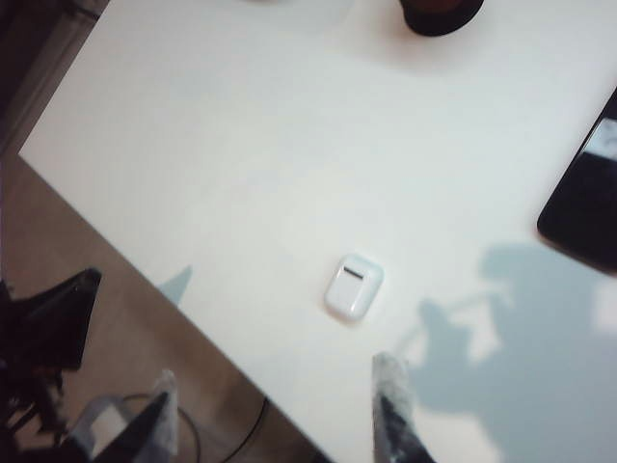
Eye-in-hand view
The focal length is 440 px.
**How far should the hand move laterally to line up with the case in inches?**
Probably 1.6 inches to the right.

**Straight-line distance, gripper fingertips to the phone in inches?**
The gap is 13.3 inches.

**Range to the case in inches?**
Maybe 15.9 inches.

